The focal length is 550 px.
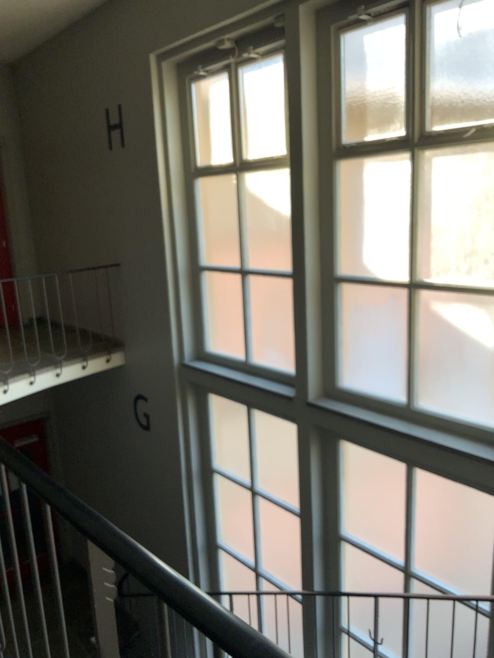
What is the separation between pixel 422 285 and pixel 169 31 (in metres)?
2.95

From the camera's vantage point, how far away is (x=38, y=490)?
1.23 meters

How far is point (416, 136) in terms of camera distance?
3.30 meters

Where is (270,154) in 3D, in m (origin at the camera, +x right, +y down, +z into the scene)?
(0.17, -1.36, 4.35)

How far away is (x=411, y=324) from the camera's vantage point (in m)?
3.58

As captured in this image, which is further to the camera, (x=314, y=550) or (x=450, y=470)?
(x=314, y=550)

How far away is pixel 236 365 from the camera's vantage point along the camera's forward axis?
4859 millimetres

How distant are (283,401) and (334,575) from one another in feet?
4.77

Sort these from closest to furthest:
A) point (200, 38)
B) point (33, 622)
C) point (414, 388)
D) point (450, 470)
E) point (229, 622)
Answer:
point (229, 622) → point (33, 622) → point (450, 470) → point (414, 388) → point (200, 38)

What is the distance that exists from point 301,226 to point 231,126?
3.97 ft

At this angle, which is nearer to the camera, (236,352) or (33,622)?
(33,622)

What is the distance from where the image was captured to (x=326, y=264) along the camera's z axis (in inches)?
156

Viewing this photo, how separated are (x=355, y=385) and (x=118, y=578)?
10.8ft

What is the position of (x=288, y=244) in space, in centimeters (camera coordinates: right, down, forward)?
(30, -63, 420)

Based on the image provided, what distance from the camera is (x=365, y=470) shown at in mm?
4441

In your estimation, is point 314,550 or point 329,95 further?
point 314,550

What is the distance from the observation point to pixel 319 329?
13.3ft

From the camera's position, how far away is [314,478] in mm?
4375

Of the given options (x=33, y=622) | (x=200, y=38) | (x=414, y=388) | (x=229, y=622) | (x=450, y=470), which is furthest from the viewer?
(x=200, y=38)

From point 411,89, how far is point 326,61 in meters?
0.68

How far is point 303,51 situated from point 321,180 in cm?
83

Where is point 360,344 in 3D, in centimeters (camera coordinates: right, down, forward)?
(84, 13, 414)

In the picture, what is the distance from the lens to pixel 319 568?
4.45m
